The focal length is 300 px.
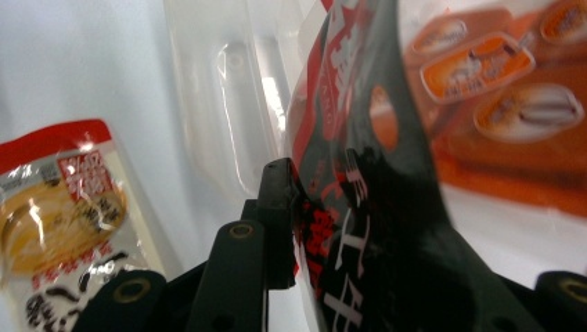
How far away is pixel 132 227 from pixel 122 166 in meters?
0.042

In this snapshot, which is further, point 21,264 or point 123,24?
point 123,24

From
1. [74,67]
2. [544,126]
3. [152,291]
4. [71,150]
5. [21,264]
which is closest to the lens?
[152,291]

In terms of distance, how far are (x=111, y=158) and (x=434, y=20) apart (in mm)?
259

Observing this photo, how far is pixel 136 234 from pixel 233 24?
17.2 cm

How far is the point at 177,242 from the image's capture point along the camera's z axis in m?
0.199

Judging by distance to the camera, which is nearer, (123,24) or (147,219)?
(147,219)

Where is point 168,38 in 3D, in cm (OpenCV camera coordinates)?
(-9.6, -9.8, 22.9)

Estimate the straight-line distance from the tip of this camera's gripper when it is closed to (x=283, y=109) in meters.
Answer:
0.125

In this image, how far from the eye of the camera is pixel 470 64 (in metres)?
0.175

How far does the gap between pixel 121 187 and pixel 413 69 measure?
20.9 cm

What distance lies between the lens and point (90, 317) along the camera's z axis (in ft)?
0.169

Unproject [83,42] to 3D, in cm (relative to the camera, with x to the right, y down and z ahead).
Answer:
(-15.5, -9.1, 22.1)

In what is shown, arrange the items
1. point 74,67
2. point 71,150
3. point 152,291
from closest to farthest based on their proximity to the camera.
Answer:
1. point 152,291
2. point 71,150
3. point 74,67

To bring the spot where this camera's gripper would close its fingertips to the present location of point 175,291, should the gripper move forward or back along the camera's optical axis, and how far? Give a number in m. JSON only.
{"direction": "back", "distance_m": 0.048}

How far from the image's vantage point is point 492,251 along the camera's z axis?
0.728 feet

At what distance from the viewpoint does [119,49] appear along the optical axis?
22.3 cm

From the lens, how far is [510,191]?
127 mm

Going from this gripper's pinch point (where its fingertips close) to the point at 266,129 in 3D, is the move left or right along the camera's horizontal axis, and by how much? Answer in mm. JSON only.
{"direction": "left", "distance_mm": 28}

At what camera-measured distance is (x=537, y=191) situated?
4.64 inches

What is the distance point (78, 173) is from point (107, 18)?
0.124m

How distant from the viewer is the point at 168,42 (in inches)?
9.00

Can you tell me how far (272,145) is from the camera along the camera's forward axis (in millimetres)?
220

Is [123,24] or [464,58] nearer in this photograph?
[464,58]

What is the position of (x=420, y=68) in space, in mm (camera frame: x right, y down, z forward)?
(84, -65, 199)

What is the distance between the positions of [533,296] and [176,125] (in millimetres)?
212

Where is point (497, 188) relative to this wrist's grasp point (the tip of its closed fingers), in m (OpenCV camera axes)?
(0.081, 0.004, 0.019)
